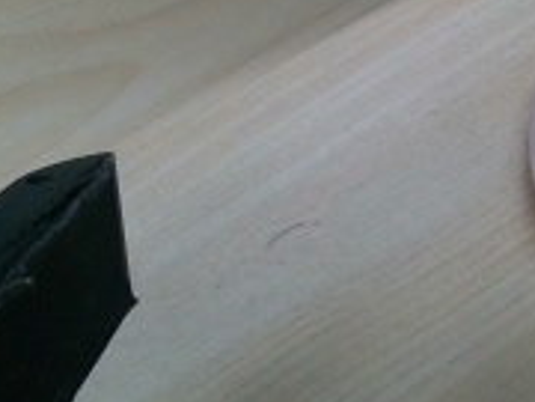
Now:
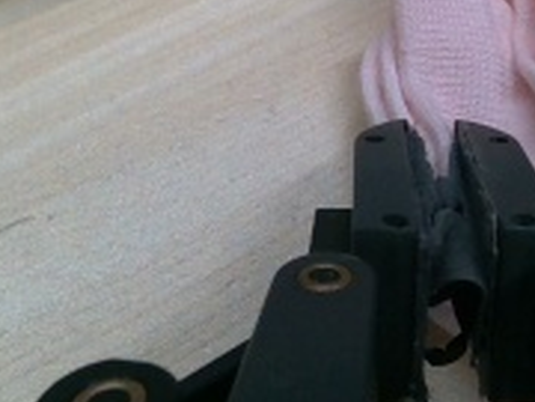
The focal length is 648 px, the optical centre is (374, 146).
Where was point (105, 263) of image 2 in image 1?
[360, 257]
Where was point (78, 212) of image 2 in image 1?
[336, 218]
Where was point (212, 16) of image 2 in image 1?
[417, 55]
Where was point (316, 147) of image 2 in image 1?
[510, 163]
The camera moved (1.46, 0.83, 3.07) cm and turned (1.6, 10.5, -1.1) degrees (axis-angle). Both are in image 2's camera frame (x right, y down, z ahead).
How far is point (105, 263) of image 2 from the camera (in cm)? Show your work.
Match in image 1: (360, 257)
Lens distortion: small
Without the rotation = (360, 257) rotated by (-1.6, -10.5, 1.1) degrees = (237, 277)
Parallax in x = 237 - 105 = 132 px
Pixels from centre = 237 - 374 = -137 px
Depth = (focal length * move right - pixels from centre * move ahead) / parallax = (648 * 1.46 - (-137) * 3.07) / 132 = (946.08 - (-420.59)) / 132 = 1366.67 / 132 = 10.4 cm
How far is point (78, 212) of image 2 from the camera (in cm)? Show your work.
Match in image 1: (336, 218)
Lens distortion: small
Without the rotation = (336, 218) rotated by (-1.6, -10.5, 1.1) degrees = (212, 237)
Parallax in x = 212 - 78 = 134 px
Pixels from centre = 212 - 374 = -162 px
Depth = (focal length * move right - pixels from centre * move ahead) / parallax = (648 * 1.46 - (-162) * 3.07) / 134 = (946.08 - (-497.34)) / 134 = 1443.42 / 134 = 10.8 cm
